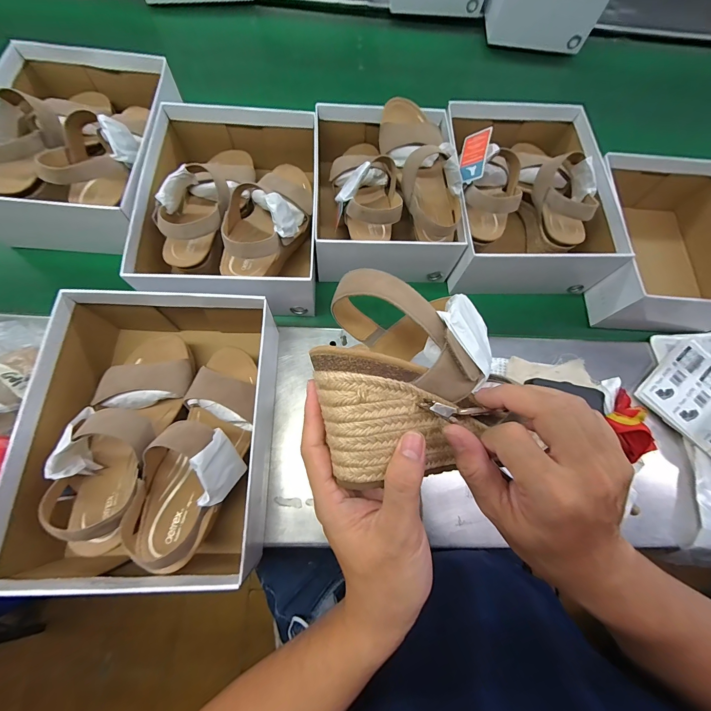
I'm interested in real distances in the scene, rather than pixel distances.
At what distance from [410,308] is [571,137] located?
2.048 ft

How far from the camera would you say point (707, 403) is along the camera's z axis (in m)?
0.48

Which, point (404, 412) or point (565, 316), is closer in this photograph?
point (404, 412)

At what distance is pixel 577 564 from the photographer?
183mm

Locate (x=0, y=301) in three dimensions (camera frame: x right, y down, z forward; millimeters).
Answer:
(-536, -82, 493)

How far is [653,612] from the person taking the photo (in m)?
0.20

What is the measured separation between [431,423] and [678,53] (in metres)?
1.27

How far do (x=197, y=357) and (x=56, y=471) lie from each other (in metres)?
0.20

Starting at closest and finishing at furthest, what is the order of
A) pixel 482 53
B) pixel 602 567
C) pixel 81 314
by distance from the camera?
pixel 602 567 < pixel 81 314 < pixel 482 53

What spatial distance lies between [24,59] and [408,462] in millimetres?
837

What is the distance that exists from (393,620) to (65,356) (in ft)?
1.43

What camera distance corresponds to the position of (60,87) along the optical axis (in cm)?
56.1

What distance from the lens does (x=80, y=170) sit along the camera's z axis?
43.1 cm

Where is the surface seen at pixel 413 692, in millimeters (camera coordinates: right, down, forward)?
(36, 211, 204)

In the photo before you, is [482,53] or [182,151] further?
[482,53]

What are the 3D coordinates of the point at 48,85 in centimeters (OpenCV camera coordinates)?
(-52.4, -46.0, 55.6)

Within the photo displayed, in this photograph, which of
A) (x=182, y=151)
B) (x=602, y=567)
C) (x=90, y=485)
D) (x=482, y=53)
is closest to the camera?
(x=602, y=567)

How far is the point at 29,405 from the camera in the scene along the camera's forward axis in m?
0.34

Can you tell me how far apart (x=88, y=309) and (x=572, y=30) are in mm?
1118

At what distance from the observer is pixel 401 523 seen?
0.582 ft

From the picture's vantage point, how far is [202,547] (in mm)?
378

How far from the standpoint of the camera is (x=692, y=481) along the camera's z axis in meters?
0.46
